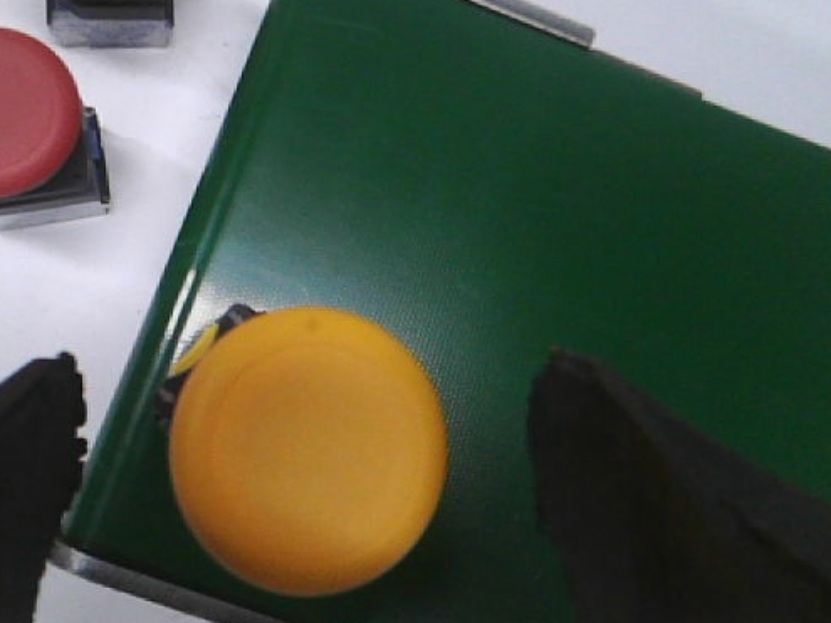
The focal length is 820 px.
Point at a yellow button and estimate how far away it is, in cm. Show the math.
Pixel: (308, 442)
Opposite edges: (308, 308), (308, 595)
Apparent size = 595 - 308 = 287 px
Physical size ≈ 4.1 cm
Depth = focal length * physical size / apparent size = 820 * 4.1 / 287 = 11.7 cm
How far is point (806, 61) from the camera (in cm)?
30.0
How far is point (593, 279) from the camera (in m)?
0.201
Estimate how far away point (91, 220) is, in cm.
25.5
